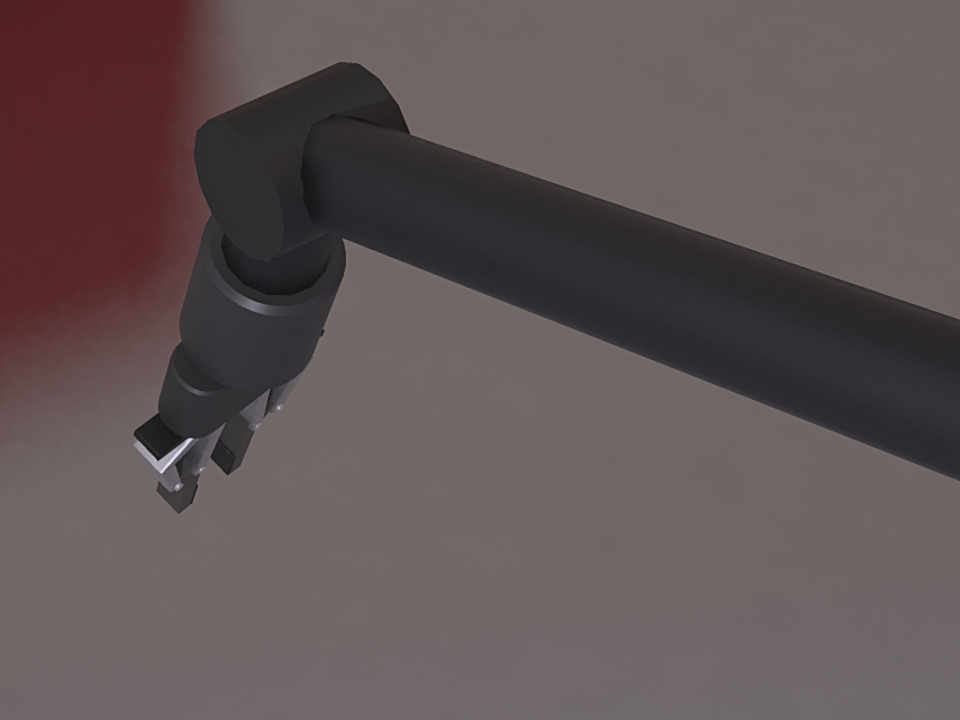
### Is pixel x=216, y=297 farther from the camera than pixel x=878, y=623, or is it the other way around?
pixel x=878, y=623

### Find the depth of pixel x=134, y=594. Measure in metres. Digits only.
2.30

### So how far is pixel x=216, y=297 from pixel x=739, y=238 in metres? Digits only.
1.71

